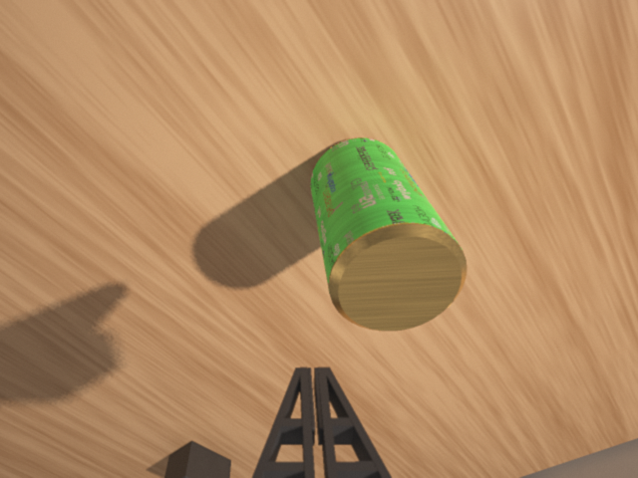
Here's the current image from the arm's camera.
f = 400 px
depth at the box at column 197, row 463 - 446 mm.
camera range to the can at column 382, row 239 - 179 mm.
distance camera to the spot at pixel column 88, row 314 - 342 mm.
depth of the spot at pixel column 108, row 185 - 279 mm.
camera-to-spot at pixel column 346, row 284 distance - 190 mm.
the spot at pixel column 485, row 397 camera distance - 455 mm.
